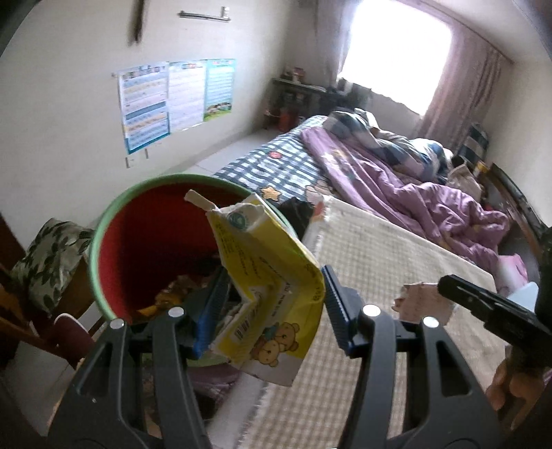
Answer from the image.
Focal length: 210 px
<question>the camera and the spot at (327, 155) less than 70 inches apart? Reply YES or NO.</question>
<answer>YES</answer>
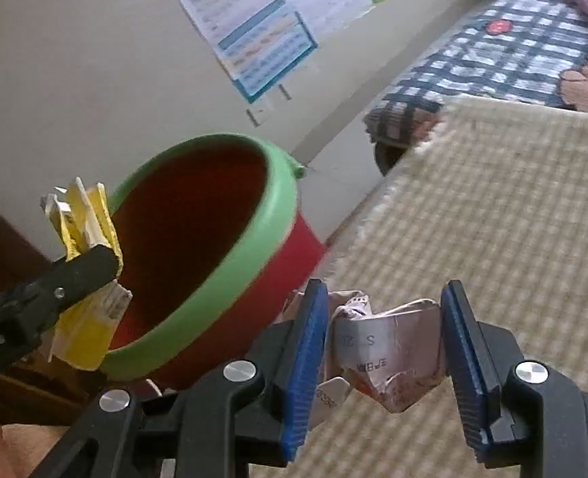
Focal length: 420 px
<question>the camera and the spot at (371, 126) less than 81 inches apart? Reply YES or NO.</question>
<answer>YES</answer>
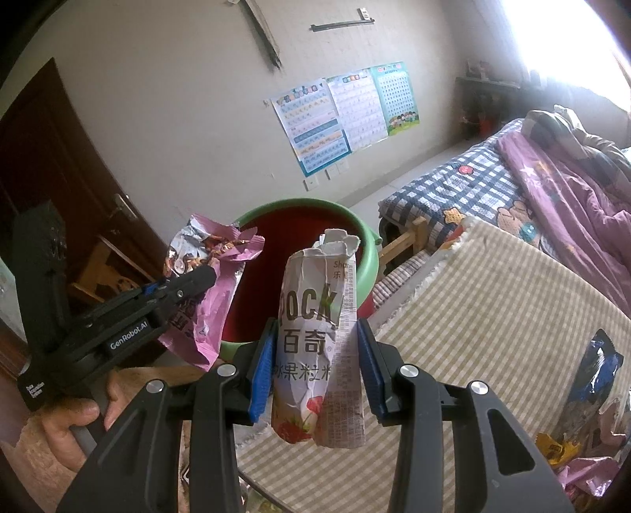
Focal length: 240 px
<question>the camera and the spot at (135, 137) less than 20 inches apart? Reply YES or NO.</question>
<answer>NO</answer>
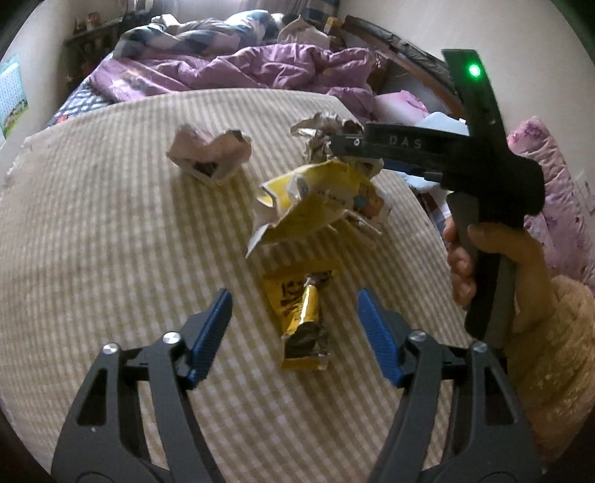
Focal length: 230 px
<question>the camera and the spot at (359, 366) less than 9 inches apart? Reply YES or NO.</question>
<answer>YES</answer>
